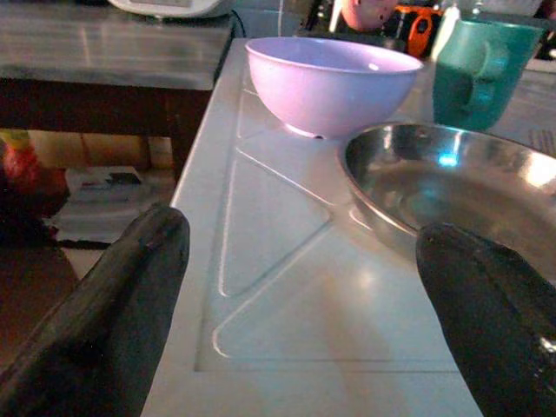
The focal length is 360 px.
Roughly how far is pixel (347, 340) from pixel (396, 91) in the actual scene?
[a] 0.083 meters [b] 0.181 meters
b
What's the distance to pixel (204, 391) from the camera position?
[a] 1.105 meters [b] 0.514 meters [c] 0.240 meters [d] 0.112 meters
d
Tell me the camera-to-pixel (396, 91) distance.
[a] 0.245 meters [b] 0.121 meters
a
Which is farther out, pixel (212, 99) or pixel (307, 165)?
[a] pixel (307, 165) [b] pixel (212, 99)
b
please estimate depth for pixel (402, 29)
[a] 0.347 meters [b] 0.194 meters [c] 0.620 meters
c
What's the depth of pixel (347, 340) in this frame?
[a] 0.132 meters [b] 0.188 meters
a
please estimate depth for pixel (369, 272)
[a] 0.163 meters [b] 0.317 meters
a
